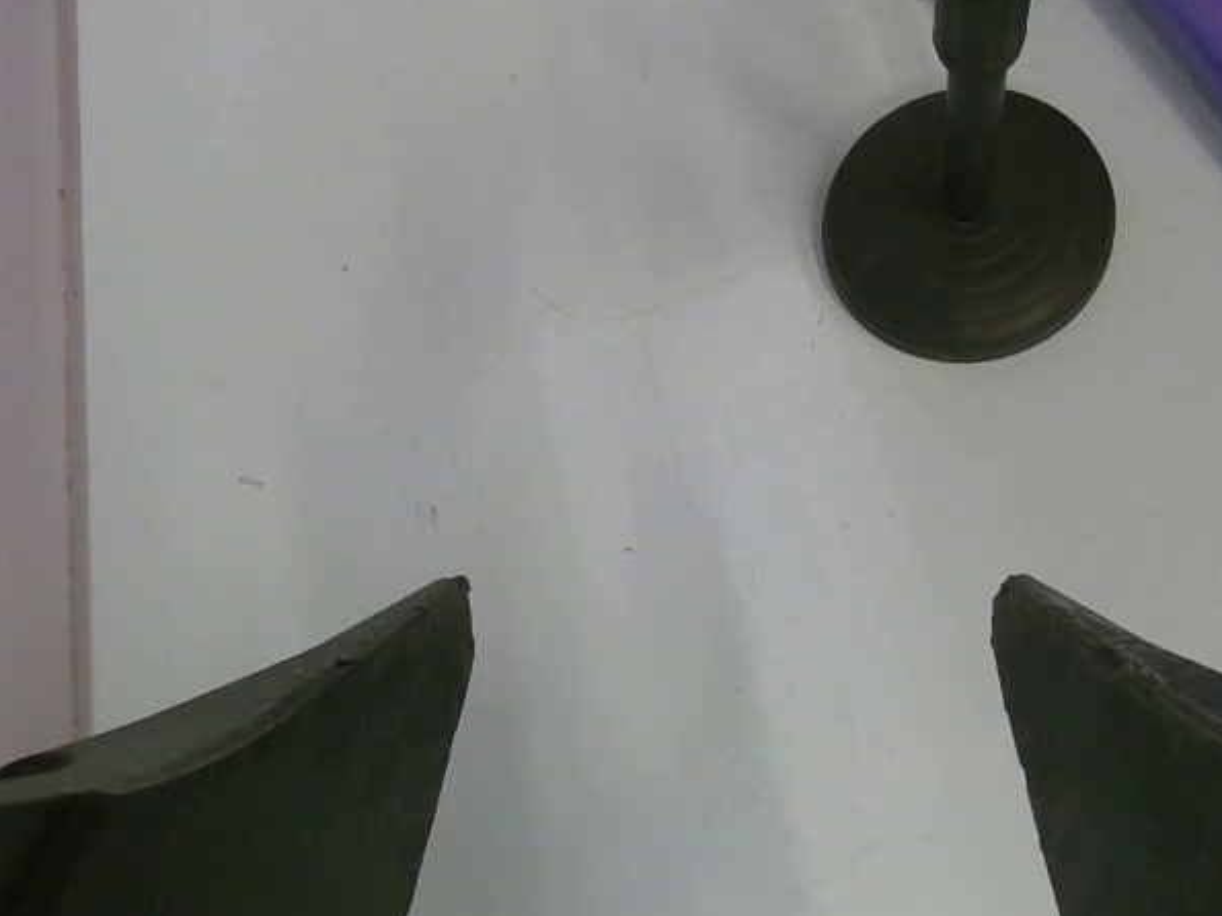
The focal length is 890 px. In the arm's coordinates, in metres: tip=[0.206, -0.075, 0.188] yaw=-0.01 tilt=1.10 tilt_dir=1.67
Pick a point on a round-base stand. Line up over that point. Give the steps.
Round-base stand: at (968, 235)
Where the gripper would land: (844, 640)
Offset right in the picture: about 0.052 m
Offset up in the picture: about 0.147 m
Picture right, in the arm's axes = (cos(yaw), sin(yaw)) = (cos(-0.01), sin(-0.01)) = (1.000, -0.010)
Picture up, in the arm's axes = (-sin(yaw), cos(yaw)) = (0.010, 1.000)
Move = offset right * picture right + offset up * picture up = 0.052 * (1.000, -0.010) + 0.147 * (0.010, 1.000) = (0.053, 0.146) m
New position = tip + move = (0.206, -0.075) + (0.053, 0.146) = (0.259, 0.071) m
Distance to move = sqrt(0.053^2 + 0.146^2) = 0.155 m
Lined up already (within 0.02 m)? 0.155 >= 0.02, so no
